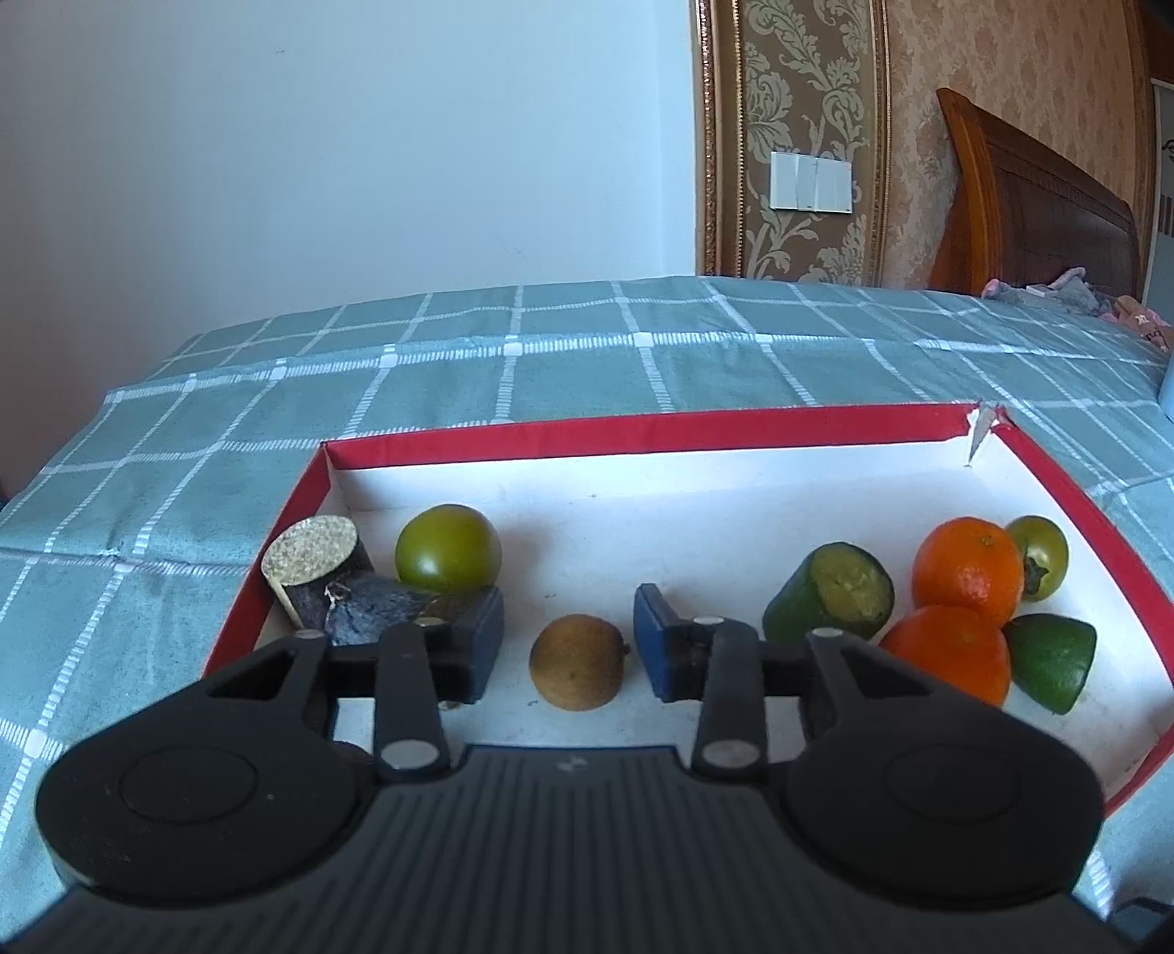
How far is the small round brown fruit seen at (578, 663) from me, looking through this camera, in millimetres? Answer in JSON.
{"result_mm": 132}
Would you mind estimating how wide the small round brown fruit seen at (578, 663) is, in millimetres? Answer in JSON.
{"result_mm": 25}
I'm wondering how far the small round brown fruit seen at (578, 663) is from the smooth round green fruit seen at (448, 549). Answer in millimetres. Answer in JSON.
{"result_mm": 51}
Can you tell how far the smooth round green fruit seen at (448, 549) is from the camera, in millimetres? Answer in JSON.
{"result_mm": 156}
